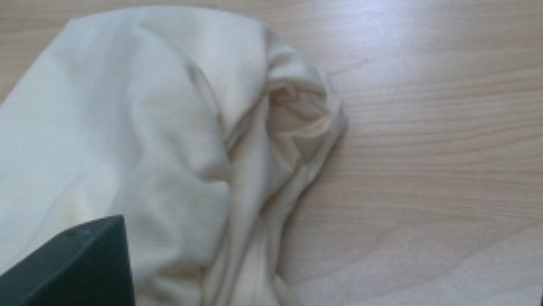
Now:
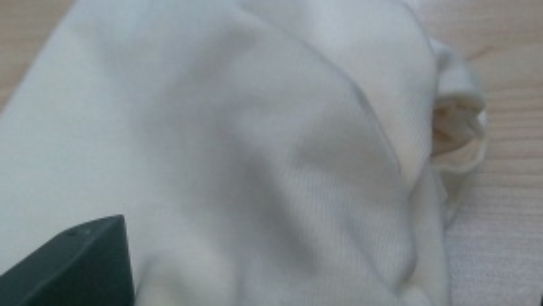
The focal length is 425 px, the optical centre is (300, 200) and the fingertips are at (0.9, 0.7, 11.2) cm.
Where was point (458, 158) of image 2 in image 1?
[309, 129]
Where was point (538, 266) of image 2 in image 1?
[378, 210]
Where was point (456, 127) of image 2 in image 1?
[303, 106]
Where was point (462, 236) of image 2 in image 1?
[324, 192]
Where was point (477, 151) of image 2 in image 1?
[324, 123]
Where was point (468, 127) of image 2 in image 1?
[314, 107]
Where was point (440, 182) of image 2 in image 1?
[292, 145]
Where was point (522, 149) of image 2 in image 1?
[378, 130]
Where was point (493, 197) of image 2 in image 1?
[351, 164]
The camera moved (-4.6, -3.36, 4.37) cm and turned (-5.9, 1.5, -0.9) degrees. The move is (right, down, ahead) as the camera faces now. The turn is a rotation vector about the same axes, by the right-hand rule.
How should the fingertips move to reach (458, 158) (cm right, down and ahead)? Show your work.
Match in image 1: (309, 129)
Lens distortion: small
With the camera's turn undone = (309, 129) rotated by (5.9, -1.5, 0.9) degrees = (299, 83)
Disparity in x = 299 − 458 = -159 px
Pixels from centre = 299 − 300 = -1 px
Depth = (focal length × move right − pixels from centre × move ahead) ÷ disparity = (425 × (-4.6) − (-1) × 4.37) ÷ (-159) = (-1955 − (-4.37)) ÷ (-159) = -1950.63 ÷ (-159) = 12.3 cm
Right of the camera = (x − centre x) × depth ÷ focal length = (458 − 300) × 12.3 ÷ 425 = 4.6 cm
Down from the camera = (y − centre y) × depth ÷ focal length = (158 − 200) × 12.3 ÷ 425 = -1.2 cm
From the fingertips = (right, down, depth) − fingertips = (4.6, -1.2, 12.3) − (0.9, 0.7, 11.2) = (3.7, -1.9, 1.1) cm
Between the fingers? no
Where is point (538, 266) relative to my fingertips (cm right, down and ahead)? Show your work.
Match in image 1: (378, 210)
Lens distortion: small
With the camera's turn undone = (378, 210) rotated by (5.9, -1.5, 0.9) degrees = (367, 167)
Disparity in x = 367 − 538 = -171 px
Pixels from centre = 367 − 300 = 67 px
Depth = (focal length × move right − pixels from centre × move ahead) ÷ disparity = (425 × (-4.6) − 67 × 4.37) ÷ (-171) = (-1955 − 292.79) ÷ (-171) = -2247.79 ÷ (-171) = 13.1 cm
Right of the camera = (x − centre x) × depth ÷ focal length = (538 − 300) × 13.1 ÷ 425 = 7.3 cm
Down from the camera = (y − centre y) × depth ÷ focal length = (266 − 200) × 13.1 ÷ 425 = 2.0 cm
From the fingertips = (right, down, depth) − fingertips = (7.3, 2.0, 13.1) − (0.9, 0.7, 11.2) = (6.4, 1.3, 1.9) cm
Between the fingers? no
